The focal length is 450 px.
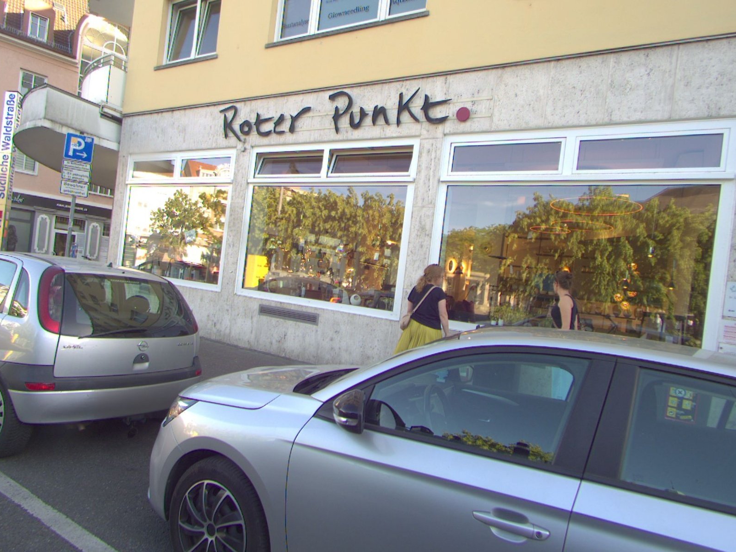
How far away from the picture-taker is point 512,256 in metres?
19.6

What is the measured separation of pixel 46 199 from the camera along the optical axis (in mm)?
23186

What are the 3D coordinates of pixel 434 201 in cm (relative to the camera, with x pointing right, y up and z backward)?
(93, 100, -650)

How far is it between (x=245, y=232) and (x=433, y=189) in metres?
3.56

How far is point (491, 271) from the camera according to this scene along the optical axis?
1145 cm

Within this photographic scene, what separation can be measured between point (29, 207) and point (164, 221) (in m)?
17.6

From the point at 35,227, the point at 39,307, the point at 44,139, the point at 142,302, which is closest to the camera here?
the point at 39,307

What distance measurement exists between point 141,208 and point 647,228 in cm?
1259

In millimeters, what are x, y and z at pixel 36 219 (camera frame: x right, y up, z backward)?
(-17443, 2887, -22988)

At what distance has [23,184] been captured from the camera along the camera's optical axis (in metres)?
22.6

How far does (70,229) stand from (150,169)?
17944 millimetres

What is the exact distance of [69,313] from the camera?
318cm

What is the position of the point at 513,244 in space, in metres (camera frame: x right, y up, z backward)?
(6.11, 1.27, -19.55)

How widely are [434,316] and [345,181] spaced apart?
2716 mm

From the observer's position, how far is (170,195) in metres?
10.9

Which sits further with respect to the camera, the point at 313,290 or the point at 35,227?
the point at 35,227

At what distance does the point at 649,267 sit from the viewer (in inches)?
607

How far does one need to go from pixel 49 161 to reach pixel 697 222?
15140 mm

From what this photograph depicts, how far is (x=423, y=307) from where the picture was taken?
223 inches

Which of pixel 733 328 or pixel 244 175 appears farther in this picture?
pixel 244 175

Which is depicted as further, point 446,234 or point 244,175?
point 244,175

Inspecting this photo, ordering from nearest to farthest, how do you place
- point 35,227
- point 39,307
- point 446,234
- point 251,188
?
point 39,307
point 446,234
point 251,188
point 35,227

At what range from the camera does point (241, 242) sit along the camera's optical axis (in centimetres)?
816
